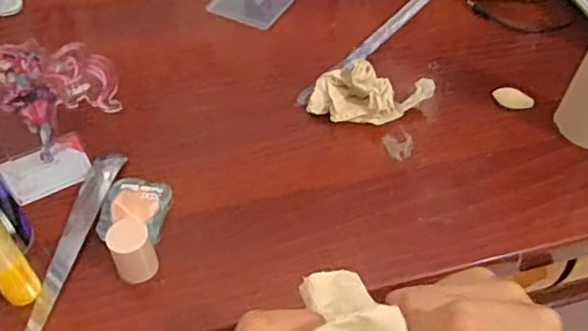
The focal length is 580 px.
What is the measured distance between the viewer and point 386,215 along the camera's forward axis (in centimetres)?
42.9

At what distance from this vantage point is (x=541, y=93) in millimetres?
492

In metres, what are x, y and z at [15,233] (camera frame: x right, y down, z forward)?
(-0.175, 0.042, 0.380)

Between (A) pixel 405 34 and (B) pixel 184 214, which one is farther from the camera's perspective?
(A) pixel 405 34

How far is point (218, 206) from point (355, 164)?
0.356 feet

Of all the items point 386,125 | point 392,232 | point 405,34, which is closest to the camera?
point 392,232

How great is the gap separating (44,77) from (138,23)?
14.85 inches

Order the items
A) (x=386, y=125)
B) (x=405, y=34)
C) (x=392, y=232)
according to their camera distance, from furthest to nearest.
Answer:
(x=405, y=34) → (x=386, y=125) → (x=392, y=232)

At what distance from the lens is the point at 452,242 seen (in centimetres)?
41.3

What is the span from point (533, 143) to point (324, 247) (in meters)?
0.193

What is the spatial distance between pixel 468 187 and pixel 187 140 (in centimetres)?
22.2

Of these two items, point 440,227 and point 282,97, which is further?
point 282,97

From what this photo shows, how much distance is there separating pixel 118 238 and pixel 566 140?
351mm

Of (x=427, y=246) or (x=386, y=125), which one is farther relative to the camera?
(x=386, y=125)

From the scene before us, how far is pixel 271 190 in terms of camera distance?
437 mm

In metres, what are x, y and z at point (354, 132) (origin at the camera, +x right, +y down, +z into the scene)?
(0.049, -0.027, 0.468)

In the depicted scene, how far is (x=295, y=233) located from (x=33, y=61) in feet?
0.678

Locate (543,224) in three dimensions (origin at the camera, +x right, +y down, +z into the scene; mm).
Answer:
(180, 43, 411)

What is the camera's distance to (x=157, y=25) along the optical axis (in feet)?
2.453

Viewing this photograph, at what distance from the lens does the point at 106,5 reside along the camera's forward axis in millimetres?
710

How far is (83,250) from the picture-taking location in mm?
396

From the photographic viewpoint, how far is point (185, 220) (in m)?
0.424

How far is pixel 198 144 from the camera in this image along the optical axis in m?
0.460
